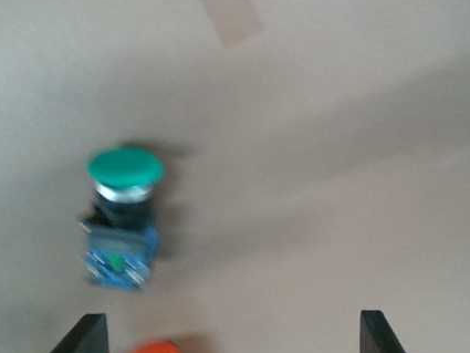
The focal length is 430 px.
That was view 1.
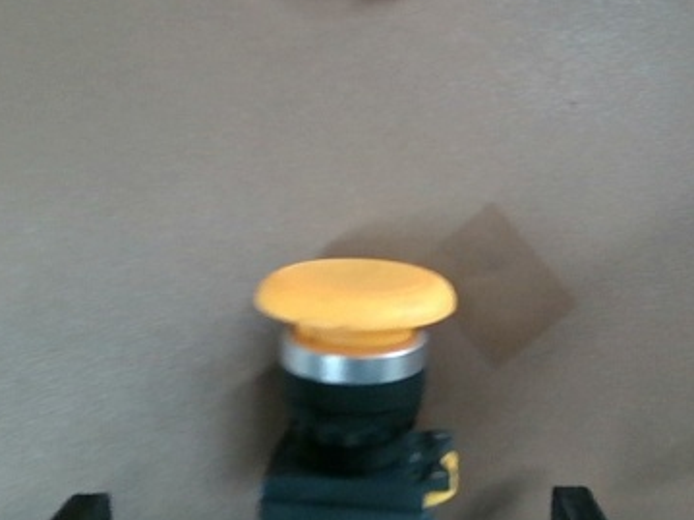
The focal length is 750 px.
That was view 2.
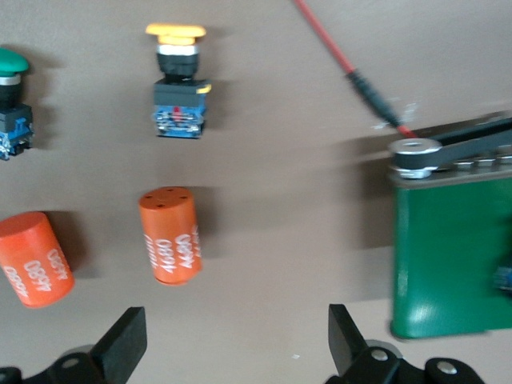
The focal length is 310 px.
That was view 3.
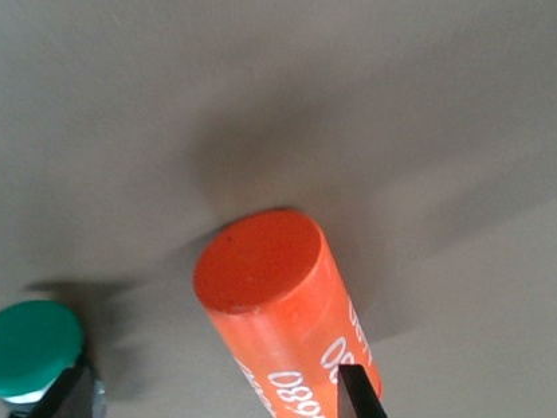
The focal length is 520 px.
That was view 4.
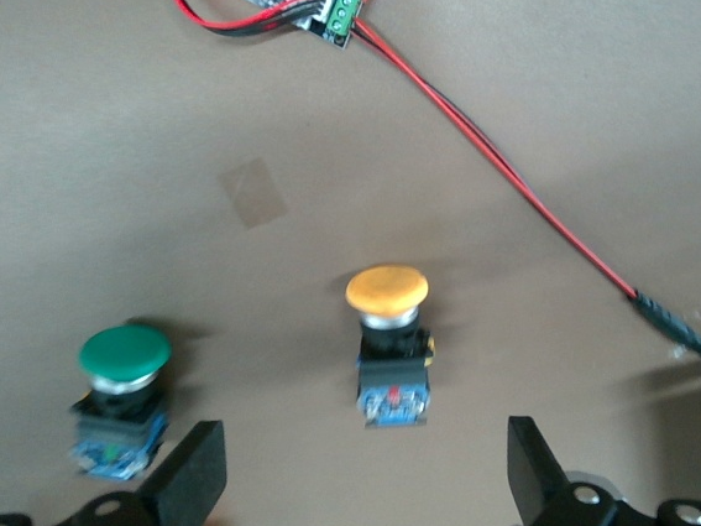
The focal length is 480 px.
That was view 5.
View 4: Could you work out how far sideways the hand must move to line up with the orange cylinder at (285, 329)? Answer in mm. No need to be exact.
21 mm to the right.
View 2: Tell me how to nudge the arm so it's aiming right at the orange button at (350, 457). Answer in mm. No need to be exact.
4 mm to the right and 18 mm up should do it.
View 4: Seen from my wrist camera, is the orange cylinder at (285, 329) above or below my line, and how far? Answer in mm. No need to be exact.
You need 20 mm up.
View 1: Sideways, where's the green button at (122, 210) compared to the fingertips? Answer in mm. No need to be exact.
For the green button at (122, 210): 67 mm to the left.
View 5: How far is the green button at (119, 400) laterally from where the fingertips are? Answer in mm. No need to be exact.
It's 129 mm to the left.
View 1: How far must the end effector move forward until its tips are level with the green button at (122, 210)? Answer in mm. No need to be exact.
The green button at (122, 210) is 72 mm ahead.
